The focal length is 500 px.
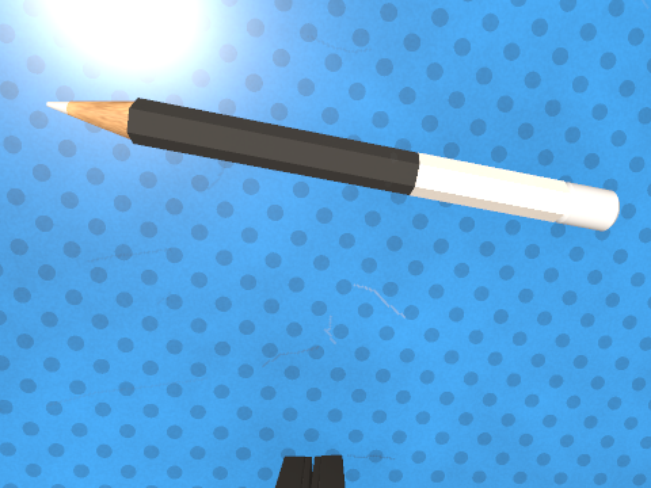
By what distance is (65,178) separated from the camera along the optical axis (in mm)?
124

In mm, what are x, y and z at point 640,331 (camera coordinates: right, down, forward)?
(87, 24, 132)

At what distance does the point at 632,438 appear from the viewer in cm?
13.9

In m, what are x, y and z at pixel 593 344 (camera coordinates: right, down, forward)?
(0.074, 0.028, 0.133)

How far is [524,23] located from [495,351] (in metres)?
0.083

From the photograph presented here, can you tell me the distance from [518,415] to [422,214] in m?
0.064

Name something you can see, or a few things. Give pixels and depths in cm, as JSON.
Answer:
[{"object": "pencil", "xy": [347, 161], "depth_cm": 11.4}]

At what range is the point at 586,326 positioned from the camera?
13.2 cm

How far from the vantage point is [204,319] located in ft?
0.430

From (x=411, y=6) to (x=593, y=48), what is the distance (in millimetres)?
45

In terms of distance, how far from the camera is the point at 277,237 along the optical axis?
0.127m

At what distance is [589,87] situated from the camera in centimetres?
11.9

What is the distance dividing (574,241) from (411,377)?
5.6cm

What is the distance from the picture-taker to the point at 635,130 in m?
0.121

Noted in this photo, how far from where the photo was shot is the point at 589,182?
124mm
